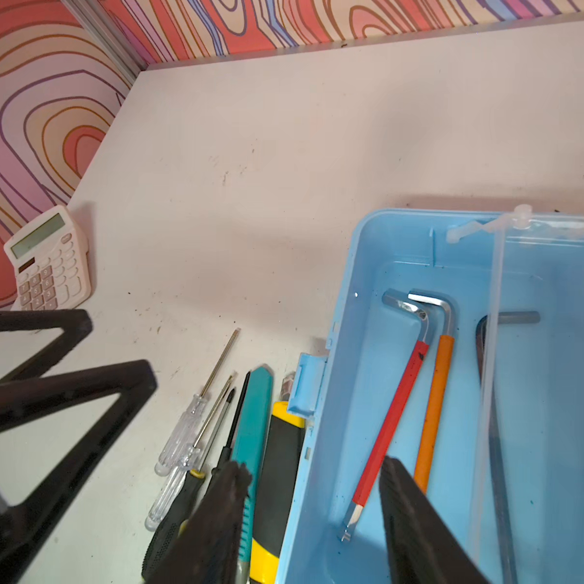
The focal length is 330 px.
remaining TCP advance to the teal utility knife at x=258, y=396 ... 17.1 centimeters
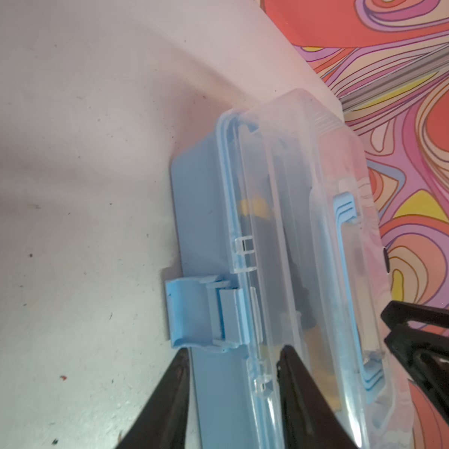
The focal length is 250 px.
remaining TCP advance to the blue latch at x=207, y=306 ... 7.2 centimeters
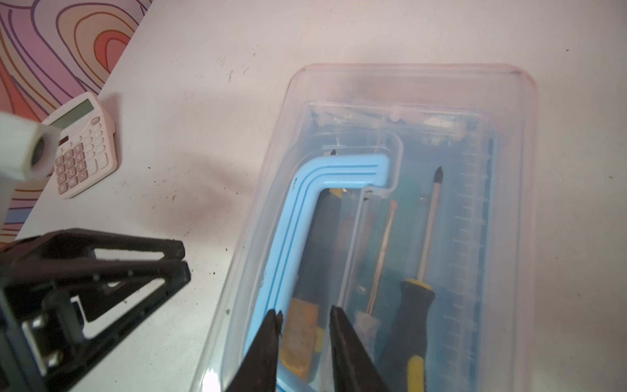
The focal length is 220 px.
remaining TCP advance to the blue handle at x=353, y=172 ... 9.0 centimeters
